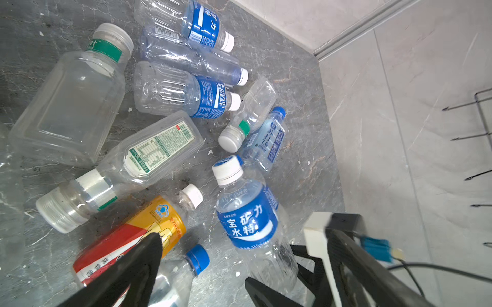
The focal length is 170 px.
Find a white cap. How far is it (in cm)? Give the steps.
Location: (228, 170)
Opposite edges: (215, 176), (240, 164)
Size in pixels = sqrt((240 - 215)^2 + (176 - 164)^2) = 28 px
Real size: about 3.2 cm
Distance = focal length * real size / size in pixels = 170 * 3.2 / 28 = 19.4 cm
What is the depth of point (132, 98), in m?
0.247
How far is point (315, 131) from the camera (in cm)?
56.0
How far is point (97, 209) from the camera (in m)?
0.176
